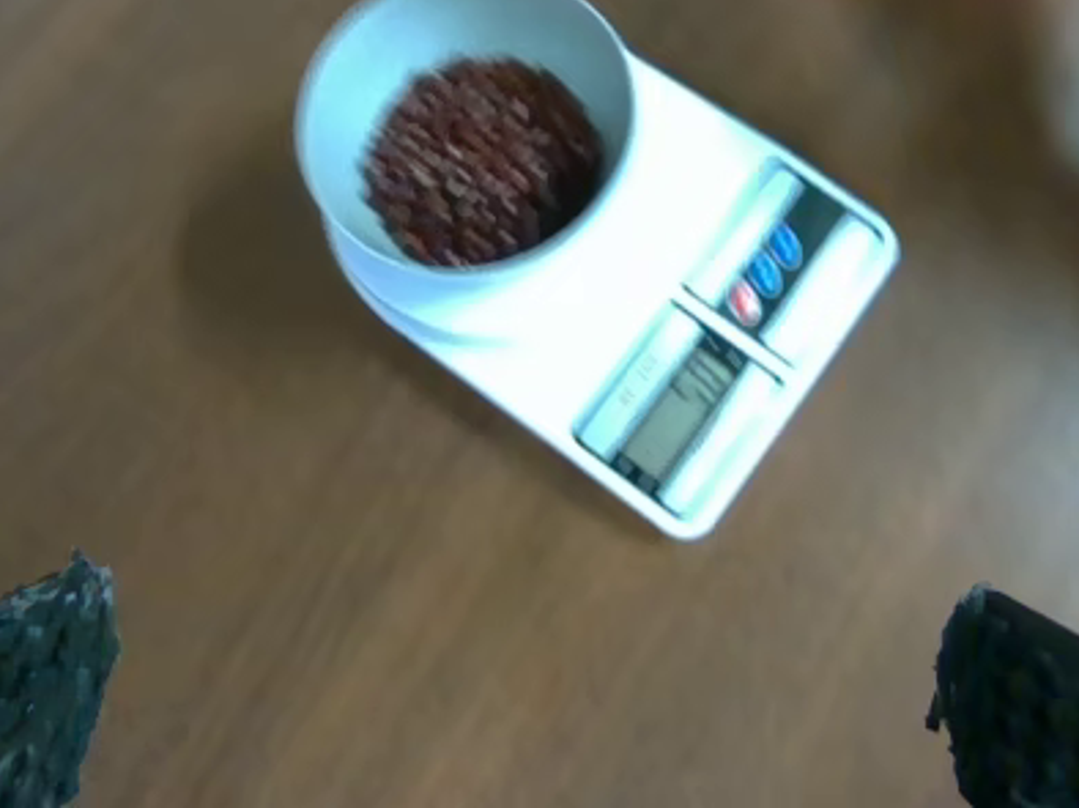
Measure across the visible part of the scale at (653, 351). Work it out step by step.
True size ≈ 15.4 cm
Opposite edges: (502, 406), (719, 107)
Size in the image = sqrt((719 - 502)^2 + (406 - 107)^2) = 369 px
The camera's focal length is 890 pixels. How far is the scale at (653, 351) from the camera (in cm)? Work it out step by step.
Distance from the camera = focal length * true size / size in the image = 890 * 15.4 / 369 = 37.1 cm
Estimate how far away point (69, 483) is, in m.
0.38
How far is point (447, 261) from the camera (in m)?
0.34
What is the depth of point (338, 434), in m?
0.37
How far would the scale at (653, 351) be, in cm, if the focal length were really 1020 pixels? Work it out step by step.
Distance from the camera = focal length * true size / size in the image = 1020 * 15.4 / 369 = 42.6 cm
